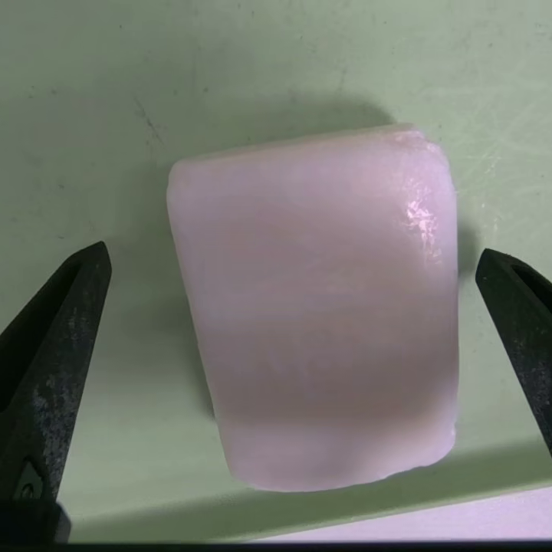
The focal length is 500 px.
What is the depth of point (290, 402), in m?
0.12
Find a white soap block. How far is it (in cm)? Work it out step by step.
Location: (313, 217)
Endpoints: (196, 333), (456, 290)
Apparent span = sqrt((456 - 196)^2 + (333 - 290)^2) = 264 px
Actual span: about 5.7 cm
Distance from the camera = focal length * actual span / apparent span = 500 * 5.7 / 264 = 10.8 cm
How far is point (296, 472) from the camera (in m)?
0.12
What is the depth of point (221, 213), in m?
0.10
